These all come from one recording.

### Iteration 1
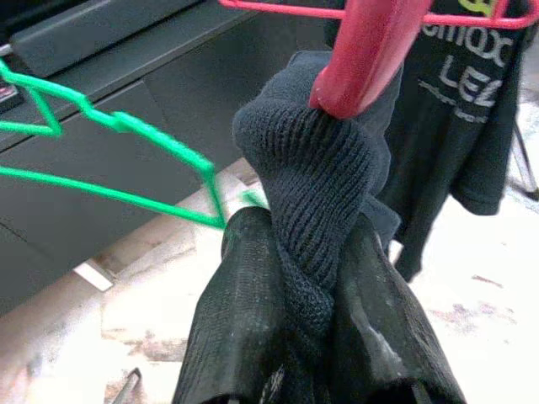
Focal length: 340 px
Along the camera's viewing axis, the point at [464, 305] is 77.0 centimeters out.
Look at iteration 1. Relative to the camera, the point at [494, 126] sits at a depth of 39.4 centimeters.
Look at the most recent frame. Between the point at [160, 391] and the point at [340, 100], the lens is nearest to the point at [340, 100].

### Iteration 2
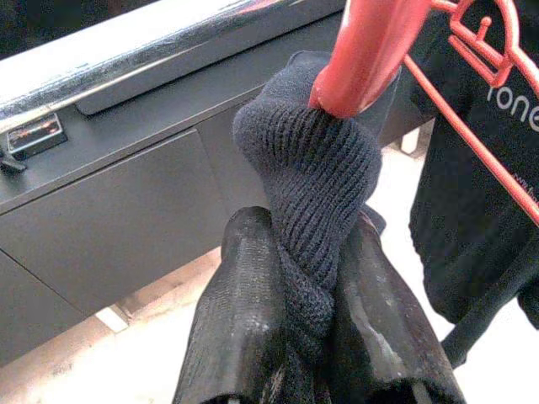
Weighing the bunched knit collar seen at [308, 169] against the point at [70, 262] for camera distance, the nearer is the bunched knit collar seen at [308, 169].

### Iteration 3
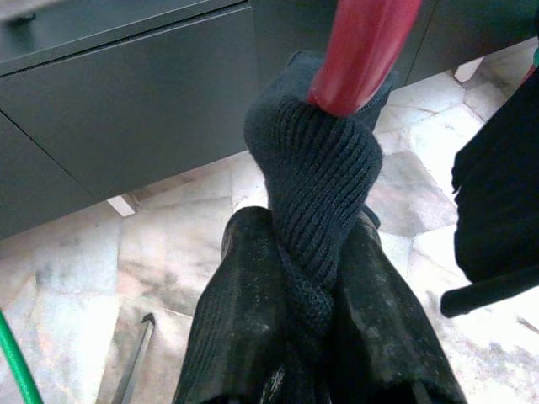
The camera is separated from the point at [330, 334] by 6.4 centimeters.
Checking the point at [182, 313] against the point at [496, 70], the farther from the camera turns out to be the point at [496, 70].

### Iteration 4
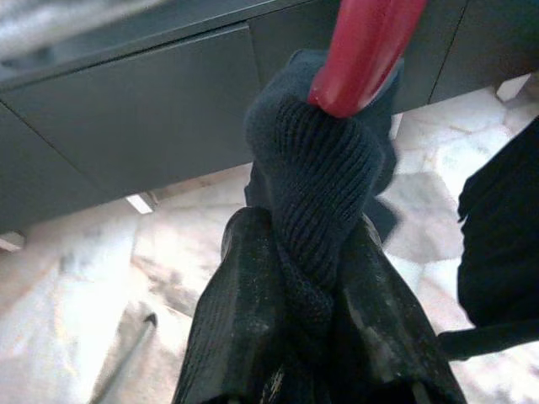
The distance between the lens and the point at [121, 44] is 47.7 centimeters.

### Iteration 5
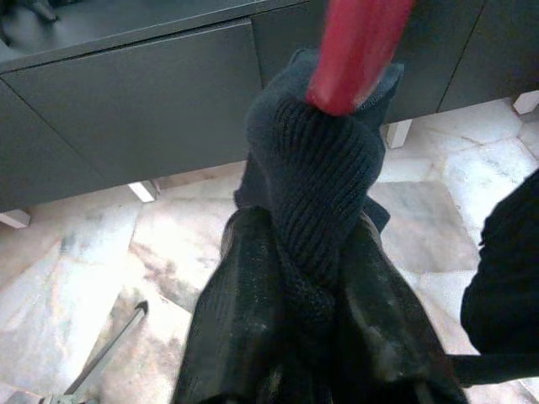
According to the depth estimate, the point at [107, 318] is 84.3 centimeters from the camera.
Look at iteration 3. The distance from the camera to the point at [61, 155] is 56.4 centimeters.
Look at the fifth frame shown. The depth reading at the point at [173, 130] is 63.3 centimeters.
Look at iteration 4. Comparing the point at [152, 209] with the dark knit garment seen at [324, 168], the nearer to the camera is the dark knit garment seen at [324, 168].
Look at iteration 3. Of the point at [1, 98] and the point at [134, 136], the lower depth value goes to the point at [1, 98].
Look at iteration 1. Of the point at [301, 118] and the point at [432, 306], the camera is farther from the point at [432, 306].
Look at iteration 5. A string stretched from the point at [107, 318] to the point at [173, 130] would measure 52.6 centimeters.
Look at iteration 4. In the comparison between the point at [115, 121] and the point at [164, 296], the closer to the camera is the point at [115, 121].
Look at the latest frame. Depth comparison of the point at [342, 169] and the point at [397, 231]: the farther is the point at [397, 231].
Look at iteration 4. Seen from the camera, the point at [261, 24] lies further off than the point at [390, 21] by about 41.6 centimeters.
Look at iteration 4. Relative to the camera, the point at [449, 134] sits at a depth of 96.6 centimeters.
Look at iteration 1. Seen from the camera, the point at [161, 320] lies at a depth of 90.5 centimeters.
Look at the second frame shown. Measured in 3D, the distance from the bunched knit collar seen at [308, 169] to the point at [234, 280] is 2.6 centimeters.
